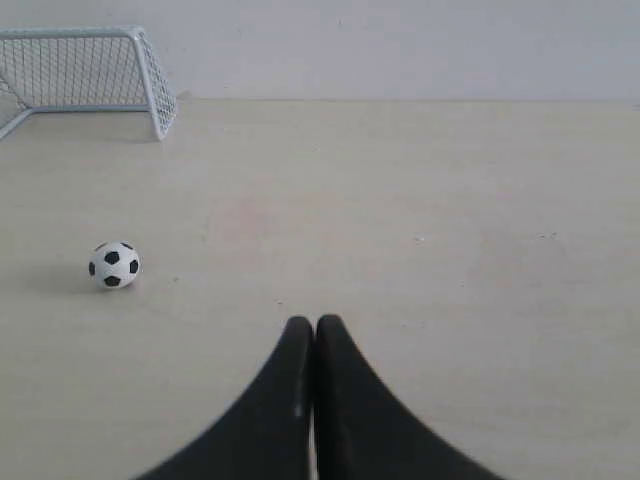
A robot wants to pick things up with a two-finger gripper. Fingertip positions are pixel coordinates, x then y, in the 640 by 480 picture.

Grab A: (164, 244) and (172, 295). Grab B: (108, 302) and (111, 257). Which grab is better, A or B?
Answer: B

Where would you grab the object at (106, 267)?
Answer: [[87, 295], [149, 260]]

